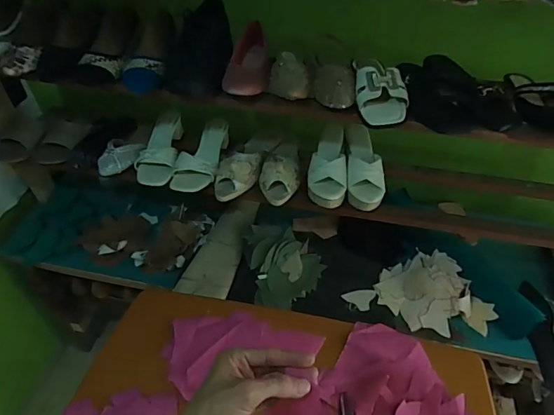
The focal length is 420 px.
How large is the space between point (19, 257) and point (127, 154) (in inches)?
17.03

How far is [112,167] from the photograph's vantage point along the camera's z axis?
946 millimetres

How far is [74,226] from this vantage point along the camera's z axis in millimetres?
1158

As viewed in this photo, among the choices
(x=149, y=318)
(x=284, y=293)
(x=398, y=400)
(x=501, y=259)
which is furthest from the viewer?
(x=501, y=259)

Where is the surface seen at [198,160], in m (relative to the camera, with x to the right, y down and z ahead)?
(-0.178, -0.107, 0.947)

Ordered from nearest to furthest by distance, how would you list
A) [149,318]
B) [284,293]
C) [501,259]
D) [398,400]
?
[398,400] < [149,318] < [284,293] < [501,259]

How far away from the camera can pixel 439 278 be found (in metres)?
0.986

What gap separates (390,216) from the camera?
0.906 m

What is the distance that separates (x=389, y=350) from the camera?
818 mm

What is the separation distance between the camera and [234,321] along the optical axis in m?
0.879

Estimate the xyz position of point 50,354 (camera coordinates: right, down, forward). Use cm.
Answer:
(-73.3, 47.5, 135.6)

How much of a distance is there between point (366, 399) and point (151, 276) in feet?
1.930

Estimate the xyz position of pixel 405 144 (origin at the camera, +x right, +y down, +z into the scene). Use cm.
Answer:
(29.2, -14.3, 95.2)

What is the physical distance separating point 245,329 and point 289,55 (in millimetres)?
571

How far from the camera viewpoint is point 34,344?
126.3 cm

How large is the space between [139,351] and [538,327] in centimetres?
87.8

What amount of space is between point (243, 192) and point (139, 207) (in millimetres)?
474

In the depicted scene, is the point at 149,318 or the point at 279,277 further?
the point at 279,277

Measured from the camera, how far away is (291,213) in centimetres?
120.6

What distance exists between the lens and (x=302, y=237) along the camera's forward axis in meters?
1.084

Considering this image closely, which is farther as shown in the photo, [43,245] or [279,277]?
[43,245]

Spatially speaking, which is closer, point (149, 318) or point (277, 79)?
point (277, 79)

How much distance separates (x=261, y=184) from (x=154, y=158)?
0.252m
